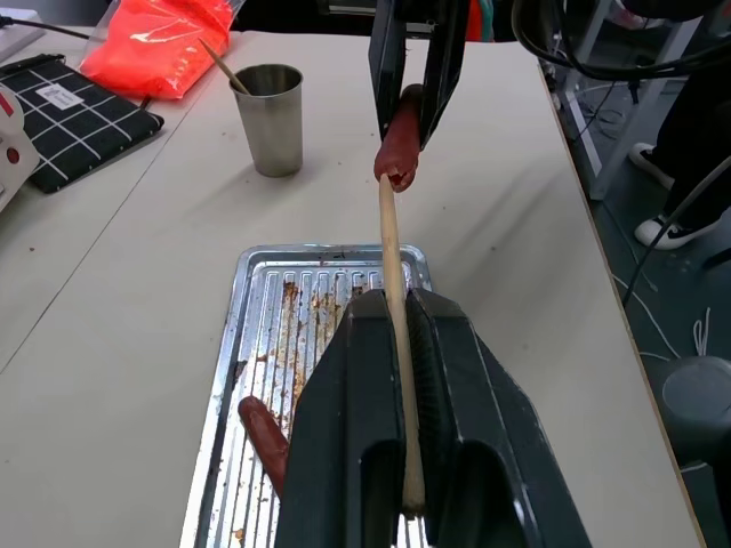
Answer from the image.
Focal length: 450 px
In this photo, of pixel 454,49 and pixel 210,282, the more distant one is pixel 210,282.
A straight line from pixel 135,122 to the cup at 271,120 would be 17.7 centimetres long.
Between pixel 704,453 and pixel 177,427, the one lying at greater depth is pixel 704,453.
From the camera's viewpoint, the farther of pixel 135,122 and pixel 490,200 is pixel 135,122.
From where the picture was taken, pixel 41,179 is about 40.1 centimetres away.
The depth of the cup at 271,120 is 37.2 centimetres.
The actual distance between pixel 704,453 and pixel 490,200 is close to 28.1 centimetres.
